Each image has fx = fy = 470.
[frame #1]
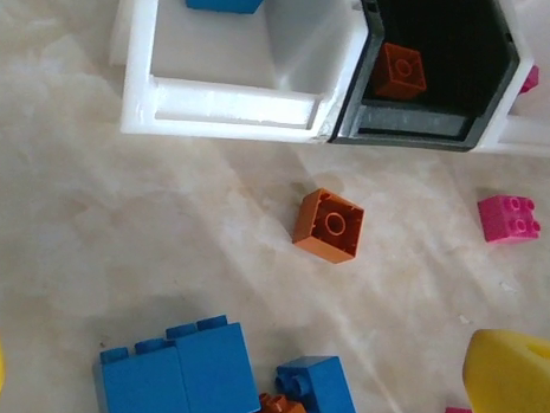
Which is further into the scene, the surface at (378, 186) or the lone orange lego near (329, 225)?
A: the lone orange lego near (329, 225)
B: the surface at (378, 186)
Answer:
B: the surface at (378, 186)
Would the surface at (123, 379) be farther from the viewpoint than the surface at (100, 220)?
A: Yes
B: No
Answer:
B: No
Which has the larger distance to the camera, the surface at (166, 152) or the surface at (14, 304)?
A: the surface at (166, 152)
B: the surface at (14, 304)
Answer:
A: the surface at (166, 152)
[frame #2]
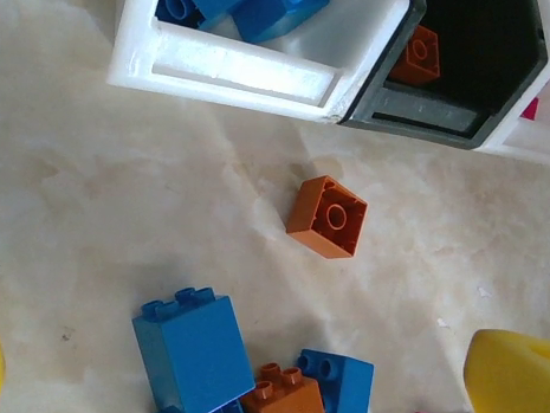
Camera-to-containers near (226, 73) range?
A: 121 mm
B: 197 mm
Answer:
B: 197 mm
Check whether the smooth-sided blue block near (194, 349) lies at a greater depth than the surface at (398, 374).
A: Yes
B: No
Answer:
B: No
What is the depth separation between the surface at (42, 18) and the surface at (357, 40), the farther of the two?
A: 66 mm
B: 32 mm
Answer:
B: 32 mm
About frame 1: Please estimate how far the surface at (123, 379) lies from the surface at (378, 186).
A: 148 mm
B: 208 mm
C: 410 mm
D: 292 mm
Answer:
B: 208 mm
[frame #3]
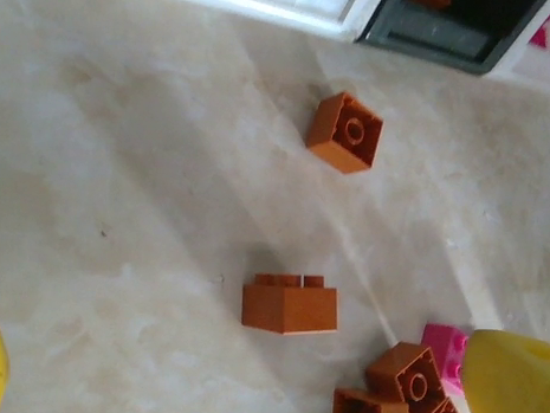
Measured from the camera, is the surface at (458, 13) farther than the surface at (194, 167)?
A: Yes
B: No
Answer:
A: Yes
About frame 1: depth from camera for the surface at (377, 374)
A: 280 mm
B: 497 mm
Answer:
A: 280 mm
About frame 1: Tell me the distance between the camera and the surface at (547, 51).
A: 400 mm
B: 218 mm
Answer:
A: 400 mm
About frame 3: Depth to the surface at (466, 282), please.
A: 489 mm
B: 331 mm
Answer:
B: 331 mm
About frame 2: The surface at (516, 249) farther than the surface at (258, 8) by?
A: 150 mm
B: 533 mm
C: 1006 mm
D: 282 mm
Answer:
A: 150 mm
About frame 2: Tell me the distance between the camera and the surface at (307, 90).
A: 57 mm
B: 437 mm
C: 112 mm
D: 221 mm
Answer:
D: 221 mm
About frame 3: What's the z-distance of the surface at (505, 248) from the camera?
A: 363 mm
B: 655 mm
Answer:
A: 363 mm
